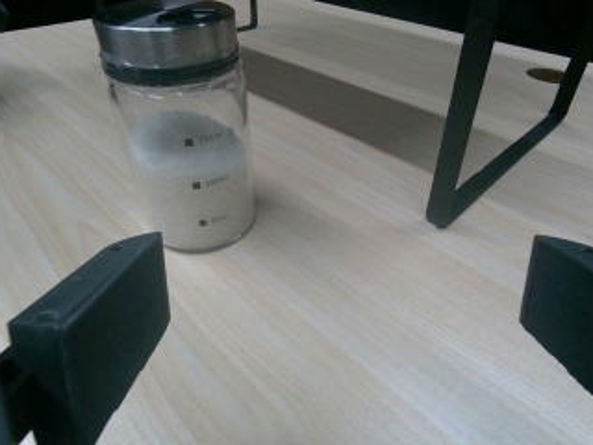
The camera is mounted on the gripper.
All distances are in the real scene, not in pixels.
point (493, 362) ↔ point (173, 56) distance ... 7.5 inches.
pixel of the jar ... (178, 130)
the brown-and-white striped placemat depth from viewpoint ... No brown-and-white striped placemat in view.
